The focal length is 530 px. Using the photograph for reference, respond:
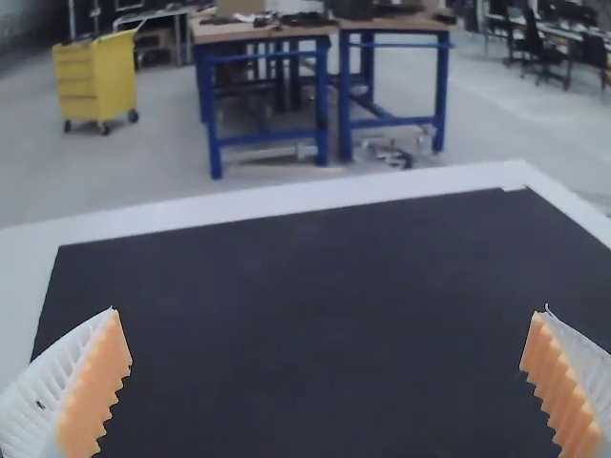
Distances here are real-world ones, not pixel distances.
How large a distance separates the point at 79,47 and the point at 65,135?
86.5 cm

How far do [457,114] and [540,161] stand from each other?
1193 mm

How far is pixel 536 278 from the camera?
79.2 centimetres

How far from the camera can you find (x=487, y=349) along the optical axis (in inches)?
25.42

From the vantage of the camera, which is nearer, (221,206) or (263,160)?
(221,206)

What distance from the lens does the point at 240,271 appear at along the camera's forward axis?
0.815 metres

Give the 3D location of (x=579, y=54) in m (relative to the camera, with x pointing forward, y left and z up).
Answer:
(5.925, -3.359, 2.471)

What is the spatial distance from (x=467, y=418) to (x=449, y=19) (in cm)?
319.9

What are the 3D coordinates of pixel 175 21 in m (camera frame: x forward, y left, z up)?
(6.586, 2.180, 3.070)

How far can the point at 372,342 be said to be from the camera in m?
0.668

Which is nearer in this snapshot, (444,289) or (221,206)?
(444,289)

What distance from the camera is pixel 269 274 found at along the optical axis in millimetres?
811

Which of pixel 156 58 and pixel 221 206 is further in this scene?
pixel 156 58

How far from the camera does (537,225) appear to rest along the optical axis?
95.4cm

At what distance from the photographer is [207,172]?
3.327 metres

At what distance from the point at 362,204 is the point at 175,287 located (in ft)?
1.379

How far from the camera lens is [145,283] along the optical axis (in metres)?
0.780

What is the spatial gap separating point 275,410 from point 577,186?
10.583 feet

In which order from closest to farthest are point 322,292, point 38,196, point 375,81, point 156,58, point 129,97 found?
point 322,292 → point 38,196 → point 129,97 → point 375,81 → point 156,58

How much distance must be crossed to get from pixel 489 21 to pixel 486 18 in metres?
0.069

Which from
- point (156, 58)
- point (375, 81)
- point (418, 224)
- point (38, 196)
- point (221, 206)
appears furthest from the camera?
point (156, 58)

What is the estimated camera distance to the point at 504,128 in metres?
4.269

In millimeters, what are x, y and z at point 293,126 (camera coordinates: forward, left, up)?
(4037, 278, 873)
